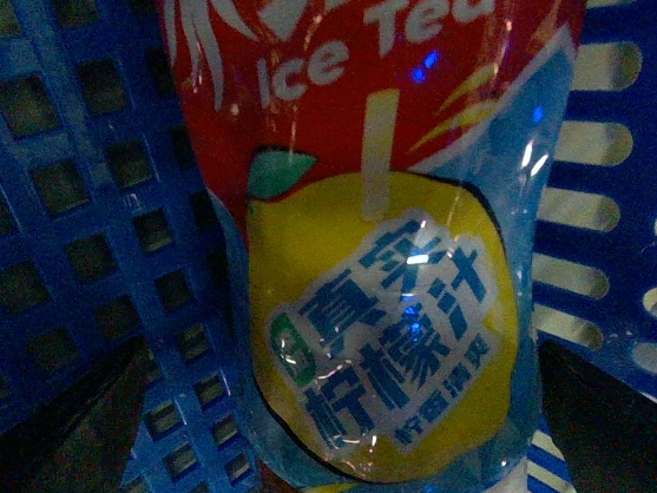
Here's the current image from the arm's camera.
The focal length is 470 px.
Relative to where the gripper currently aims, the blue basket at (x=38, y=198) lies 54 millimeters left and 36 millimeters up.
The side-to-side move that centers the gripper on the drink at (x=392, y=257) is 5 millimeters right.
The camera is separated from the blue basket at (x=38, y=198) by 83 millimeters.
